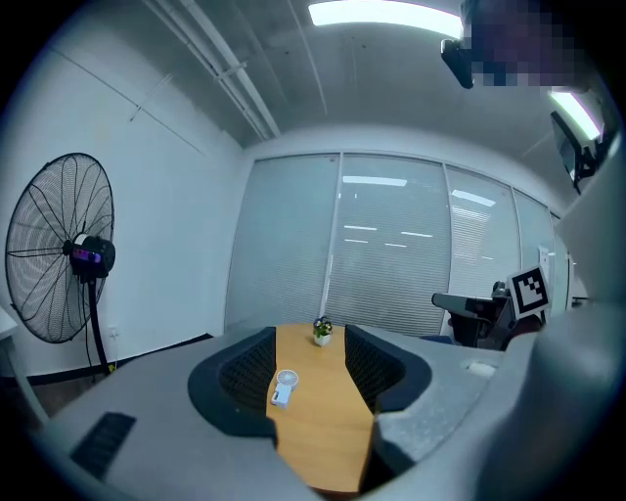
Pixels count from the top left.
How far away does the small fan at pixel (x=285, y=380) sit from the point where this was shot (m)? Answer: 0.39 meters
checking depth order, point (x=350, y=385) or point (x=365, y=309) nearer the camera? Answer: Point (x=350, y=385)
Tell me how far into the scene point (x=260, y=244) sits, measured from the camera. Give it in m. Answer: 1.53 meters
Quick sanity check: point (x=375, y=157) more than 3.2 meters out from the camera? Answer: No
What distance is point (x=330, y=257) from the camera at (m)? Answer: 1.33 meters
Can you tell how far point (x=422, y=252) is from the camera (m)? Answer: 1.15 meters
